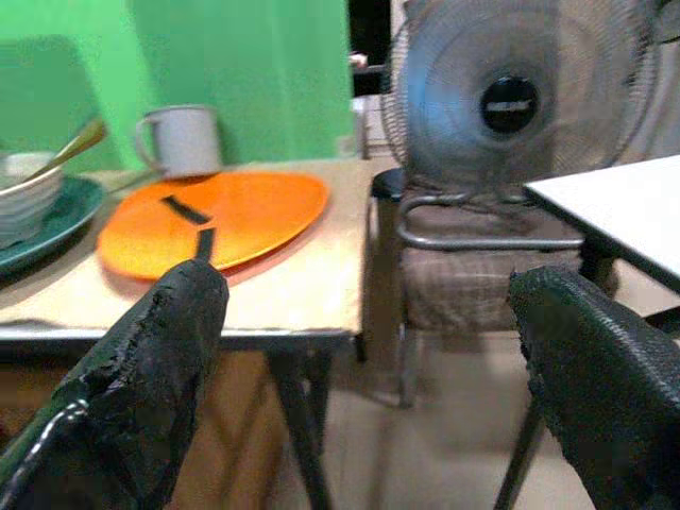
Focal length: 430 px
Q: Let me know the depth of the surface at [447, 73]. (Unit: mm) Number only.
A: 763
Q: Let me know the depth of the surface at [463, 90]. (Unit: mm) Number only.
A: 766
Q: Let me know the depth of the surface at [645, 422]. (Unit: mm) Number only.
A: 59
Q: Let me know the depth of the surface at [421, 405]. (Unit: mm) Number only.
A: 988
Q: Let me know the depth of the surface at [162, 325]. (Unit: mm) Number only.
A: 72
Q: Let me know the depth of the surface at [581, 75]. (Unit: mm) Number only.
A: 724
